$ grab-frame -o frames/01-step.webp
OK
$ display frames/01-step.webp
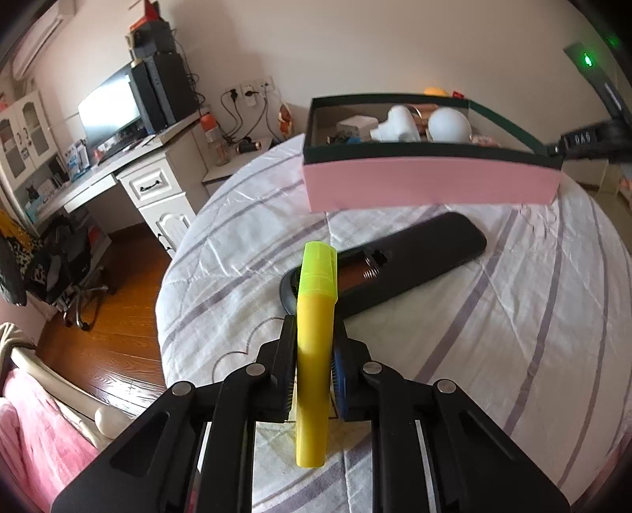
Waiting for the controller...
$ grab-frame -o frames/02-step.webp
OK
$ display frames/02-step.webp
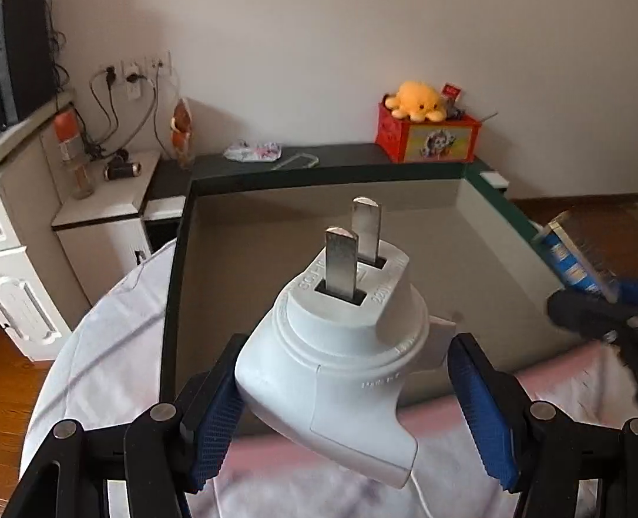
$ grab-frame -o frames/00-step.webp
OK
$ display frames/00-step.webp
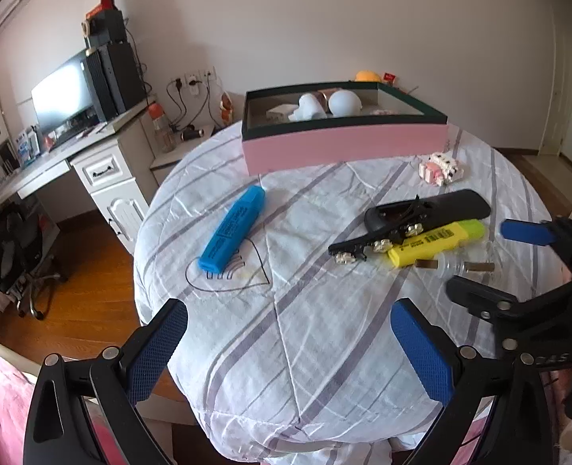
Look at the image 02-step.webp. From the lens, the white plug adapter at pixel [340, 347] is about 0.091 m away.
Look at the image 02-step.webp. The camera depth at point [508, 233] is 0.279 m.
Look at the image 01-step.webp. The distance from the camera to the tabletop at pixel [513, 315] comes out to 0.107 m.
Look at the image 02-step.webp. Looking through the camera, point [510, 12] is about 1.035 m away.
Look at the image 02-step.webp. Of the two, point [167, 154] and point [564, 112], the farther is point [564, 112].
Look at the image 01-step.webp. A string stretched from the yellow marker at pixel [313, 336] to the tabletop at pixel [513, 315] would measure 0.124 m.
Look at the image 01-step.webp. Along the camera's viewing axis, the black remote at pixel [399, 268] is 0.137 m out.
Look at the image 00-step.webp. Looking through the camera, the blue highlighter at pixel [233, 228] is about 0.207 m away.
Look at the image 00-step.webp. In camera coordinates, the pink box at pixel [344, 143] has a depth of 0.273 m.
